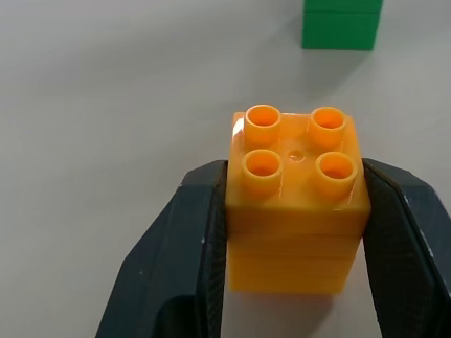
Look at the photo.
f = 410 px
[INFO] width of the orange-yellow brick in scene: 30 millimetres.
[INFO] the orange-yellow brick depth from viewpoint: 86 millimetres.
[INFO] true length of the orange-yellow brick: 44 millimetres.
